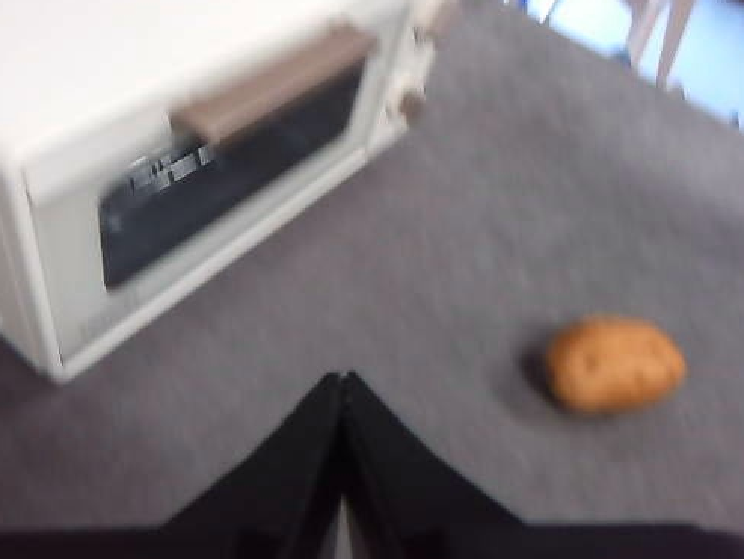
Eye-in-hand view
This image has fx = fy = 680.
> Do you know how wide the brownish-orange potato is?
61 mm.
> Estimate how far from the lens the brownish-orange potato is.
446 mm.
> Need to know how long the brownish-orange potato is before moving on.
88 mm.
